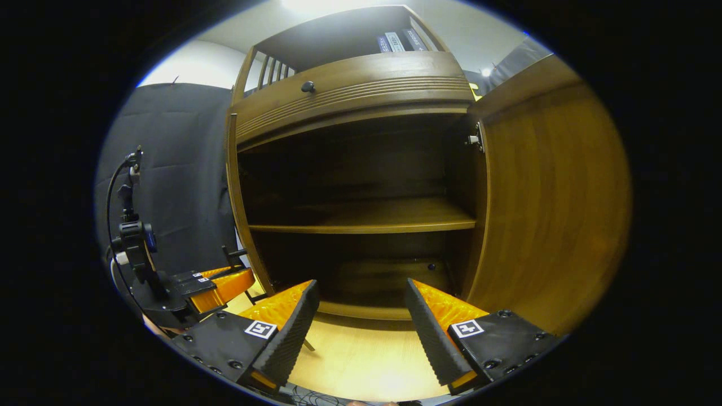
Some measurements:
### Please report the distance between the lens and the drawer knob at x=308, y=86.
approx. 21.5cm

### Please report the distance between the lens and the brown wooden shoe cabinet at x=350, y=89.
approx. 20.9cm

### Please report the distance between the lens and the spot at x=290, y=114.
approx. 24.1cm

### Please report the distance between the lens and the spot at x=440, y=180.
approx. 58.7cm

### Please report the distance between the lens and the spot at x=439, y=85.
approx. 18.1cm

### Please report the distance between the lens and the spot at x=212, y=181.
approx. 42.6cm

